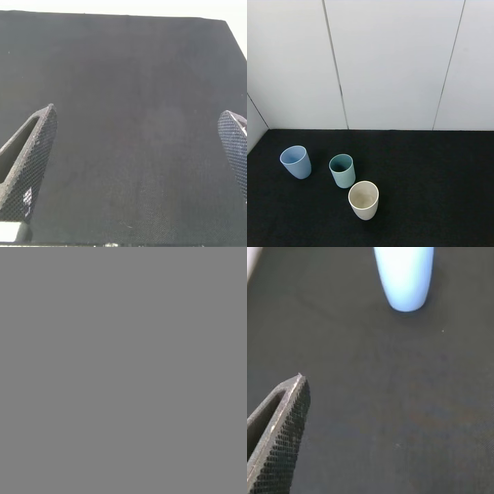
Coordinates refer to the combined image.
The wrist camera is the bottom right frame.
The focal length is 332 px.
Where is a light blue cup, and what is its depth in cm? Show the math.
Pixel: (404, 265)
Endpoints: (377, 266), (432, 266)
Size in the image = 432 − 377 = 55 px
Actual size ≈ 7.1 cm
Distance from the camera = focal length × actual size ÷ size in the image = 332 × 7.1 ÷ 55 = 42.9 cm
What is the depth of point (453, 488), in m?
0.315
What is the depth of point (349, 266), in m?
0.607
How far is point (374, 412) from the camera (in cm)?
38.4
